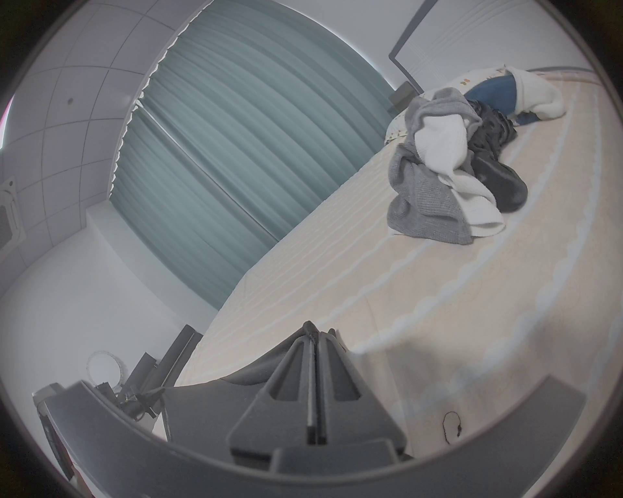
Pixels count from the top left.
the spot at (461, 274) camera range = 13.4 cm.
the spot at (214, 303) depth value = 224.9 cm.
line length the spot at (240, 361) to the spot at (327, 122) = 157.8 cm.
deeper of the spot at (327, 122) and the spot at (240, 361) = The spot at (327, 122).
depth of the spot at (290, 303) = 38.2 cm.
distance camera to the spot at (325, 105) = 110.6 cm.
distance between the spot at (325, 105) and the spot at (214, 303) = 277.8 cm.
